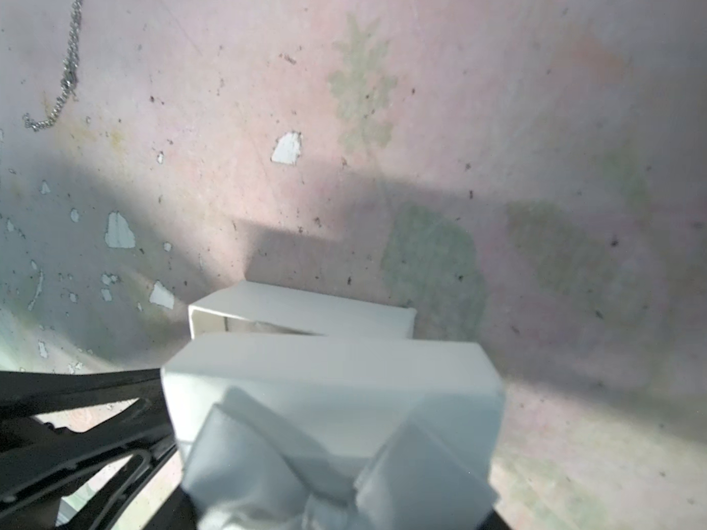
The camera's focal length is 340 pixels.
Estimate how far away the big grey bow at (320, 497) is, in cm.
6.8
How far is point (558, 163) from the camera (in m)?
0.092
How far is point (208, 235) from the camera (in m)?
0.146
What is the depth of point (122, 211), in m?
0.164
